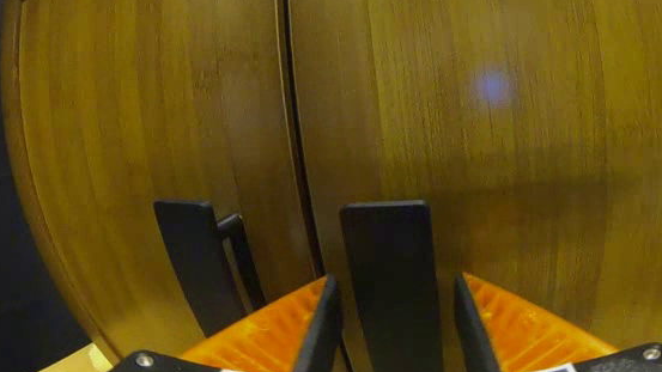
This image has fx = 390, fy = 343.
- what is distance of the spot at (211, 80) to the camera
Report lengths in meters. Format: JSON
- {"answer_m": 0.162}
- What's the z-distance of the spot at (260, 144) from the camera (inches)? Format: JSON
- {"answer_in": 6.4}
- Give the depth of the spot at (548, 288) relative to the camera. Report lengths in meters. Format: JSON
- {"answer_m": 0.152}
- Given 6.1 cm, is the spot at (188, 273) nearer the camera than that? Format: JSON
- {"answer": false}
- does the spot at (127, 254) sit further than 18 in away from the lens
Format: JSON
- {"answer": false}
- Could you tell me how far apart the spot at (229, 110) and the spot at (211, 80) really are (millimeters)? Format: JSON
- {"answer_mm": 18}
